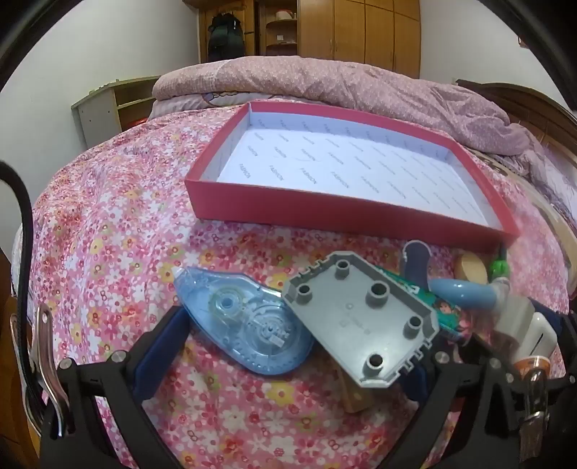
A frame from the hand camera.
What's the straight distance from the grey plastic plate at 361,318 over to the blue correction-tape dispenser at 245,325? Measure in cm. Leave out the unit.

5.2

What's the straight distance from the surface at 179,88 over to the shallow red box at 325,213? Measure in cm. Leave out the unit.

84.0

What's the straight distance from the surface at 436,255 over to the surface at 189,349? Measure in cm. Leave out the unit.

17.0

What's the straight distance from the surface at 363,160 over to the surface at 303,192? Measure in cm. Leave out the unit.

12.1

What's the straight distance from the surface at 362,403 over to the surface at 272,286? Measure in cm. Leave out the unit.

7.7

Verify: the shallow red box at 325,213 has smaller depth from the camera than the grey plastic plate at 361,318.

no

